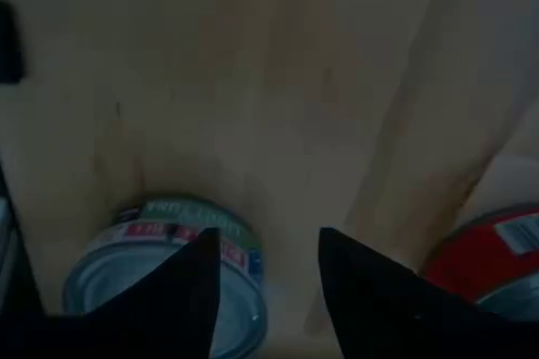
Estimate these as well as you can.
Operator check: the red tin seen at <511, 252> left or right of TCP? -> That's right.
Need the left-right offset of the green-labelled tin seen at <118, 272> wrt the fingertips. -> 2 inches to the left, approximately.
